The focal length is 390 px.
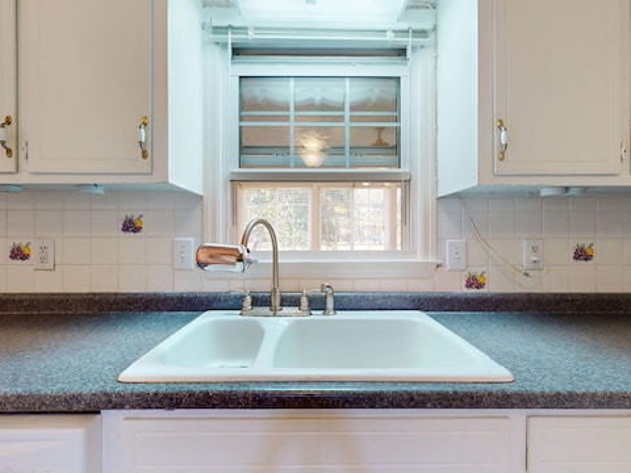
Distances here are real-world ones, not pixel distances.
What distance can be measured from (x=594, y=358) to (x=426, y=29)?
1.21 meters

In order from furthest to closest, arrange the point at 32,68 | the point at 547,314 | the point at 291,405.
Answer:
the point at 547,314 > the point at 32,68 > the point at 291,405

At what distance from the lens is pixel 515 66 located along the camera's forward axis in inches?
43.1

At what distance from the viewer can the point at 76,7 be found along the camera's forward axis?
1.08 meters

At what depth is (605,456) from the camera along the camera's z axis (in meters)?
0.75

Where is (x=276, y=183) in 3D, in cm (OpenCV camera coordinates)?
(-15, -21, 153)

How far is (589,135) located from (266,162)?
1.07 m

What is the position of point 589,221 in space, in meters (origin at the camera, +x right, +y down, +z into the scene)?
(1.02, -0.06, 1.45)

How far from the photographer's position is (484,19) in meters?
1.09

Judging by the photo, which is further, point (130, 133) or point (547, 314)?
point (547, 314)

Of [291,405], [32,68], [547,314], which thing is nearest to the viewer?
[291,405]

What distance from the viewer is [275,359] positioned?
1.05 metres

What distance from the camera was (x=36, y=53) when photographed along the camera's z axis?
108 centimetres

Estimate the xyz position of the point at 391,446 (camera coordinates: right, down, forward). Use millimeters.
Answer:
(145, 404, 744)

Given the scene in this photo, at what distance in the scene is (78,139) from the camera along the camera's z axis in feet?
3.56

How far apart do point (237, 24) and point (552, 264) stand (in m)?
1.48

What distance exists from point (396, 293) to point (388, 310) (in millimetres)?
70

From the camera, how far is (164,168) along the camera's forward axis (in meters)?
1.09

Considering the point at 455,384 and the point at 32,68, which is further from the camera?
the point at 32,68

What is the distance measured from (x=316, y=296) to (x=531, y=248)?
0.83 metres

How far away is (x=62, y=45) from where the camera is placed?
42.6 inches

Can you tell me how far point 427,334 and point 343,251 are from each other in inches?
18.3

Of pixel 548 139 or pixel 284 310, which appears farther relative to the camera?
pixel 284 310
